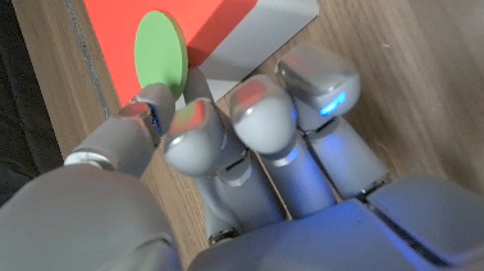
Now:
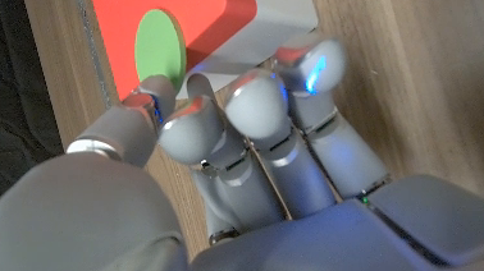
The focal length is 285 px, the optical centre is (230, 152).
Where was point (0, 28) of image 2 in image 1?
[3, 72]
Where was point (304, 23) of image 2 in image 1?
[305, 10]
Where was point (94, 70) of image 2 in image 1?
[96, 98]
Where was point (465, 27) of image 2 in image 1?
out of view
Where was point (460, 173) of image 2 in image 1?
out of view
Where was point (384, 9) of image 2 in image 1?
out of view
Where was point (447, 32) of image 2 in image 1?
out of view
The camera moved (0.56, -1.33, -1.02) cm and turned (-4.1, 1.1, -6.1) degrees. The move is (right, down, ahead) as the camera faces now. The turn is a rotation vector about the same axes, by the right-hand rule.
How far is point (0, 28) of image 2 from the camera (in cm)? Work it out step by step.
Same point in image 1: (3, 72)
Lens distortion: small, but non-square pixels can throw off triangulation
Depth by eye ~ 57.4 cm
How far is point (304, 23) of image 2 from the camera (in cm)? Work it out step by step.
Same point in image 1: (305, 10)
Lens distortion: small, but non-square pixels can throw off triangulation
Depth by eye ~ 17.7 cm
